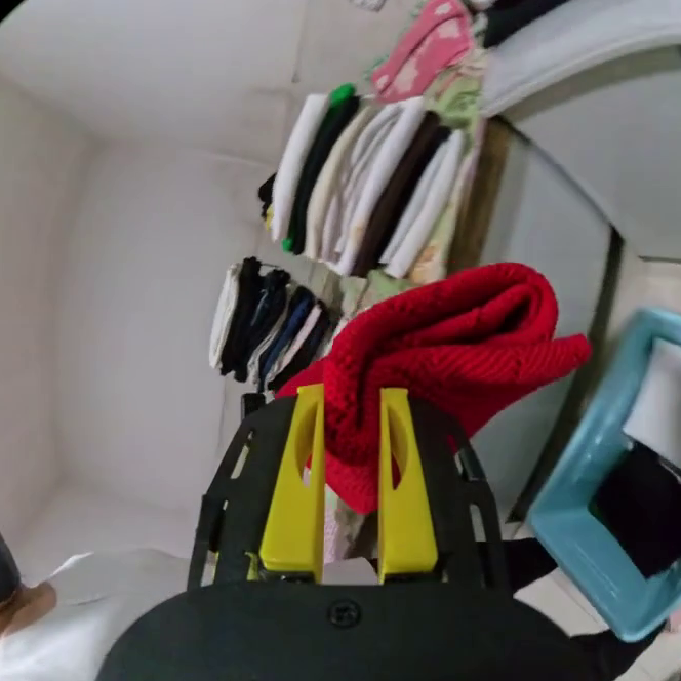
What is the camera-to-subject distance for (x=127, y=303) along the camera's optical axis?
5.402 feet

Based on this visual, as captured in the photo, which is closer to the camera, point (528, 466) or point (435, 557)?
point (435, 557)

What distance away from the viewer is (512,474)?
62.1 cm

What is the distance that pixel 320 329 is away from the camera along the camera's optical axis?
82.9 cm

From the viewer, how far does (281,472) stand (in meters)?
0.075

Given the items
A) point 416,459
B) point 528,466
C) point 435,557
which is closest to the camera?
point 435,557

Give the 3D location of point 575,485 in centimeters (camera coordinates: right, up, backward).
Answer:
(52.7, -30.2, -45.8)

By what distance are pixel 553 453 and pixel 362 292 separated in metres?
0.673

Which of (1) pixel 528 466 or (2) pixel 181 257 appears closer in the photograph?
(1) pixel 528 466

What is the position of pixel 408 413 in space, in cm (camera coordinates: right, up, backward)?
(2.4, -2.5, -9.6)

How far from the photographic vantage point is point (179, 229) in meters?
1.631

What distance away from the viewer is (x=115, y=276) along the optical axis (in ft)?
5.244

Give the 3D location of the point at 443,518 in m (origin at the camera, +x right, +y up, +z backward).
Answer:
(0.026, -0.044, -0.060)

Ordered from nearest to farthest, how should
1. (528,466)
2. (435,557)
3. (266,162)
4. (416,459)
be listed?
(435,557) < (416,459) < (528,466) < (266,162)

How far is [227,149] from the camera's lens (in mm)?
1545

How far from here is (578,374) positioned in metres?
0.605

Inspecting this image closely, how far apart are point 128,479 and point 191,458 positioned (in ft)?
2.186

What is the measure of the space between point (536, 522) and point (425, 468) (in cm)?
65.4

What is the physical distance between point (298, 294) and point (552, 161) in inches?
28.08

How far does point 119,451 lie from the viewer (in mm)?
1803

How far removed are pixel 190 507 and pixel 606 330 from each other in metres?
2.761

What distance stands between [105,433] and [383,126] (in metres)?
2.545

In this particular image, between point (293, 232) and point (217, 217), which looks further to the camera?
point (217, 217)
